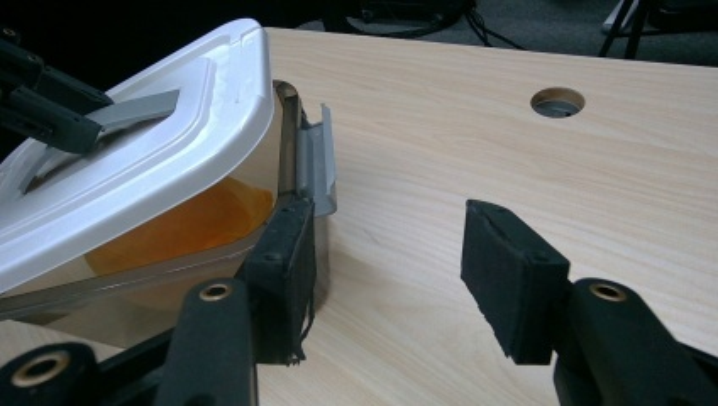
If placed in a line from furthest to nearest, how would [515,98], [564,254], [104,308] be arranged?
[515,98]
[564,254]
[104,308]

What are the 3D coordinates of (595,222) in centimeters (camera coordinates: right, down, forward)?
(18.5, 1.6, 28.6)

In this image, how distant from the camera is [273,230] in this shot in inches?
3.36

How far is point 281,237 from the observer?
0.081m

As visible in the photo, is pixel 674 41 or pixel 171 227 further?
pixel 674 41

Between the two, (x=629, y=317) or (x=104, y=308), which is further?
(x=104, y=308)

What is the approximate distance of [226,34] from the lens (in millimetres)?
269

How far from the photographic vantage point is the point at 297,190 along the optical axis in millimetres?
211

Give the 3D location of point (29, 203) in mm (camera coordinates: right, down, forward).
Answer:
(-198, 1, 220)

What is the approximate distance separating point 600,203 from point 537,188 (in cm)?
4.8

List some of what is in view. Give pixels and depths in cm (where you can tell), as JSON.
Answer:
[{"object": "dull grey latch clip", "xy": [314, 166], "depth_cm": 24.2}, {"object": "clear plastic box", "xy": [210, 254]}]

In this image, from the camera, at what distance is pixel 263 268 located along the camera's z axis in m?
0.071

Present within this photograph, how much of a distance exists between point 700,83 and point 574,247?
8.85 inches

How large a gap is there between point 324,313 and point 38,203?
7.92 inches

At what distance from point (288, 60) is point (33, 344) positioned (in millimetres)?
471

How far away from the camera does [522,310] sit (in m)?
0.073

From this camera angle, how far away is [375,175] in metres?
0.377

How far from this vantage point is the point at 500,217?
3.54 inches
